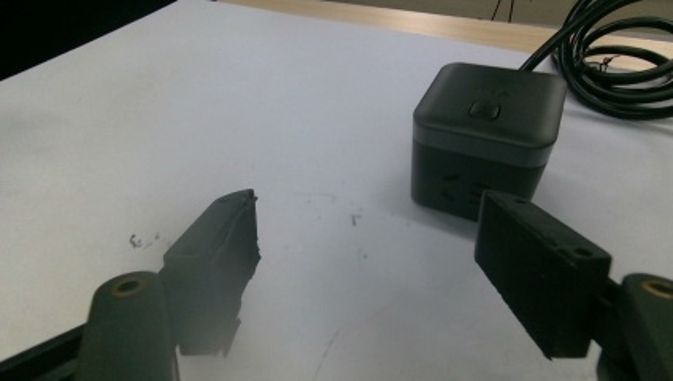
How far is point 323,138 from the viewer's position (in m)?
0.246

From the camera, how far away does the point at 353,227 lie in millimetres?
189

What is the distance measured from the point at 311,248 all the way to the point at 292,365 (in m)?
0.058

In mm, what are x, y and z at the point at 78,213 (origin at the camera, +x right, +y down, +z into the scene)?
(-169, 15, 225)

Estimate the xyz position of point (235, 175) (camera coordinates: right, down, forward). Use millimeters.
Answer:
(-67, -10, 231)

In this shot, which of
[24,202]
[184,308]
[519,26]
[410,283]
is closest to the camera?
[184,308]

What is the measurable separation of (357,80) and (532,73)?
0.504ft

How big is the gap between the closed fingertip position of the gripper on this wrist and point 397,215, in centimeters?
8.3

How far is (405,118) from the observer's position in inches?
9.84

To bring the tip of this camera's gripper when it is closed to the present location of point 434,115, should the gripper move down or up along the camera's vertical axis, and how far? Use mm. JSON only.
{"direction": "up", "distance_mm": 40}

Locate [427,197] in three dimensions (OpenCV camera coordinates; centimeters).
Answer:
(4.9, 0.4, 18.6)

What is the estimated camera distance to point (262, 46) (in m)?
0.367

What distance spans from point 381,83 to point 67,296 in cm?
25.5

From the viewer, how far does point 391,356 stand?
14.1cm

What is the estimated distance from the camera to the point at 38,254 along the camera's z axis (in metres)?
0.204

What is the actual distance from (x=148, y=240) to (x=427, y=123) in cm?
16.9

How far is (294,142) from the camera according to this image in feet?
0.813

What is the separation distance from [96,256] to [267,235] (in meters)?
0.102

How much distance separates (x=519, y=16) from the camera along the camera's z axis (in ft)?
4.060

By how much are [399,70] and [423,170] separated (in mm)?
156

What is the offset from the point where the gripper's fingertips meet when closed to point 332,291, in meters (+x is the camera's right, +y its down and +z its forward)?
(-0.010, 0.042, 0.052)

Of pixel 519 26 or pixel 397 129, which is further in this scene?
pixel 519 26

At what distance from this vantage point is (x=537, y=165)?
0.143 m

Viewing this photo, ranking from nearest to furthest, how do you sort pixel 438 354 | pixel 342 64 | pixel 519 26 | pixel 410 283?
pixel 438 354
pixel 410 283
pixel 342 64
pixel 519 26

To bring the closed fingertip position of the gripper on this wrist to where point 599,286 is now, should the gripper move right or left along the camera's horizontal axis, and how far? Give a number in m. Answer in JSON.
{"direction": "right", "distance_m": 0.041}

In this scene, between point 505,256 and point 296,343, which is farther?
point 296,343

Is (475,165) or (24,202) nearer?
(475,165)
